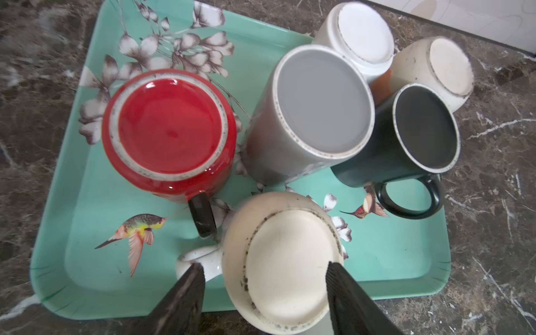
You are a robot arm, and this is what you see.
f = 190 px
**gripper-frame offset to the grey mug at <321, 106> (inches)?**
right: 1.5 / up: 2.6 / forward: 2.4

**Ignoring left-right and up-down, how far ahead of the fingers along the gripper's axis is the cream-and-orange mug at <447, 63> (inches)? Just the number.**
6.2

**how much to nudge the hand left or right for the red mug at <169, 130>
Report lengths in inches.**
left: 2.4

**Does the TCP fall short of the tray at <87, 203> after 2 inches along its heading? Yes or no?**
Yes

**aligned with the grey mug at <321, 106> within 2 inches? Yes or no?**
No

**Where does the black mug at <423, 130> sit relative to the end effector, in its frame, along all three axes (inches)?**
right: 5.6 / up: 1.6 / forward: 4.0

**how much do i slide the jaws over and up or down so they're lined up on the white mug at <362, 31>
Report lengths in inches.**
right: 4.0 / up: 4.7

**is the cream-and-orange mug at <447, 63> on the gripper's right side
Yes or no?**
Yes

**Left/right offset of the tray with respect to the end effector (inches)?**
left: 6.4

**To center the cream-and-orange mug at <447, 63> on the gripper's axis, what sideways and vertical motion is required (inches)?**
right: 7.6 / up: 3.6

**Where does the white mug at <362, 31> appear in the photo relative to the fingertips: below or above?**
Above

